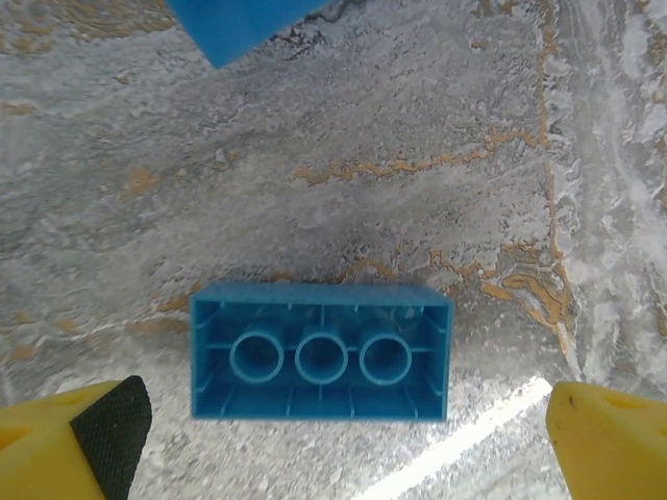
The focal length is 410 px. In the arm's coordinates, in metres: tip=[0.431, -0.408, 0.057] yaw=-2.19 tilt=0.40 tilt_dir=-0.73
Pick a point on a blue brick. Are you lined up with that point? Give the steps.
Blue brick: at (283, 351)
Spot straight below the gripper: (341, 375)
Gap right in the image ≈ -0.014 m
Gap up in the image ≈ 0.010 m
Image right, in the arm's axes = (cos(yaw), sin(yaw)) = (cos(-2.19), sin(-2.19)) = (-0.580, -0.814)
Image up, in the arm's axes = (-sin(yaw), cos(yaw)) = (0.814, -0.580)
Move = gap right · image right + gap up · image up = -0.014 · (-0.580, -0.814) + 0.010 · (0.814, -0.580) = (0.016, 0.006) m
Target = tip + move = (0.431, -0.408) + (0.016, 0.006) = (0.447, -0.402) m
Length of the move = √(0.016² + 0.006²) = 0.017 m
Lined up (within 0.02 m)? 0.017 < 0.02, so yes
